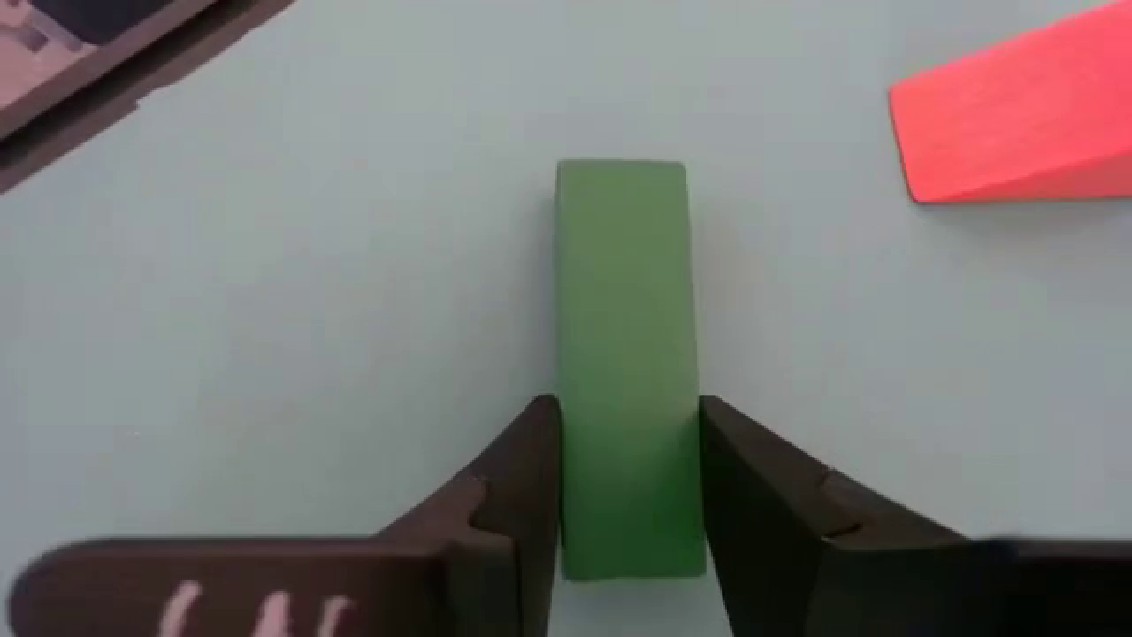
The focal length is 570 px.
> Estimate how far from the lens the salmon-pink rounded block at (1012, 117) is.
In this image, the depth of the salmon-pink rounded block at (1012, 117) is roughly 11.1 cm.
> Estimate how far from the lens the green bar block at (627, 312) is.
In this image, the depth of the green bar block at (627, 312) is roughly 9.6 cm.
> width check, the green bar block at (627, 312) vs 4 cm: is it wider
No
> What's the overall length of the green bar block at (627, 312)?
The span of the green bar block at (627, 312) along its longest direction is 6.9 cm.
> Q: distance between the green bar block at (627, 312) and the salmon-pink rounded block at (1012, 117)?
A straight line from the green bar block at (627, 312) to the salmon-pink rounded block at (1012, 117) would be 8.8 cm long.
